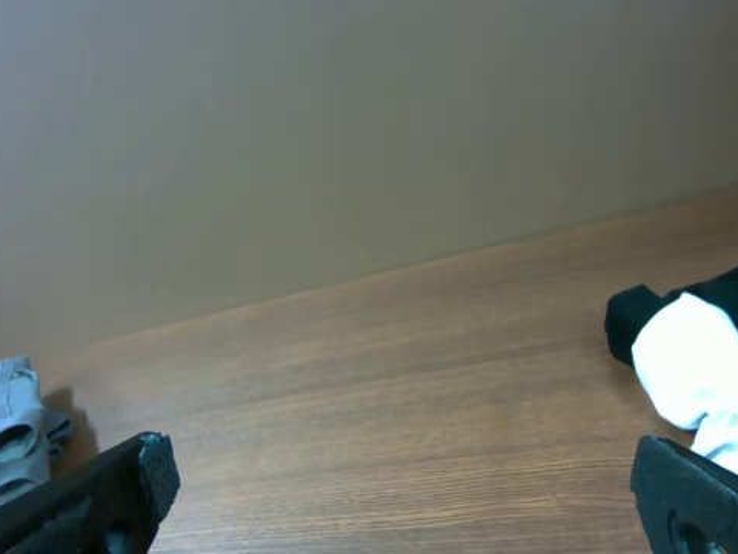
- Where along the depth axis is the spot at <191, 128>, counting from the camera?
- roughly 0.602 m
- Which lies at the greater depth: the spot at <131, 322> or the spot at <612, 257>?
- the spot at <131, 322>
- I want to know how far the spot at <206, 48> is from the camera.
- roughly 0.551 m
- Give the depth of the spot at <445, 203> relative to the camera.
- roughly 0.595 m
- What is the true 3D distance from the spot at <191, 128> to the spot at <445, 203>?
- roughly 0.313 m
